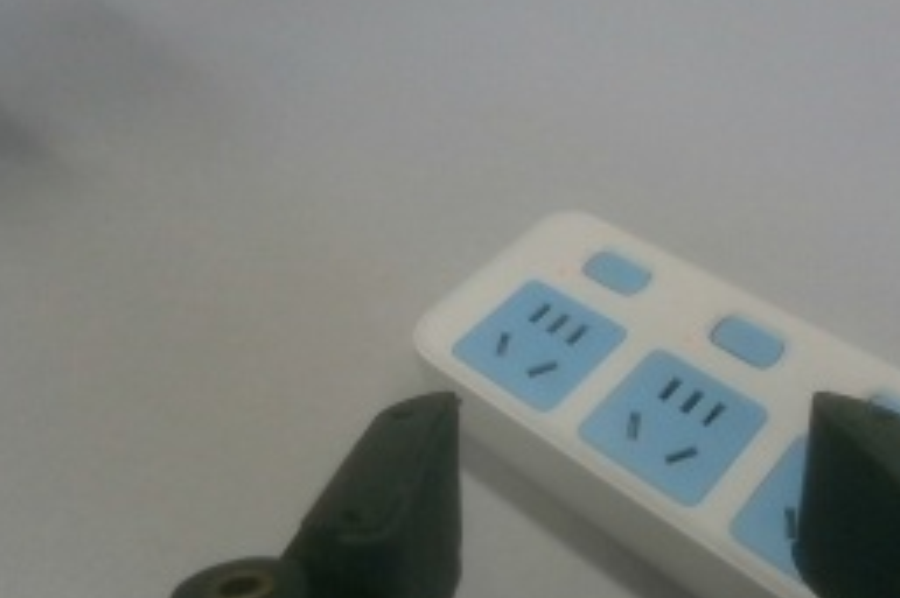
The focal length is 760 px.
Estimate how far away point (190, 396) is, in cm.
23.0
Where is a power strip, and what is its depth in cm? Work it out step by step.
Position in the image: (635, 375)
Edges: (669, 576), (837, 339)
Apparent span = sqrt((837 - 669)^2 + (576 - 339)^2) = 291 px
Actual span ≈ 7.4 cm
Distance = focal length * actual span / apparent span = 760 * 7.4 / 291 = 19.3 cm
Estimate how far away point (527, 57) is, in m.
0.333
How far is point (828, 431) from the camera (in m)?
0.094
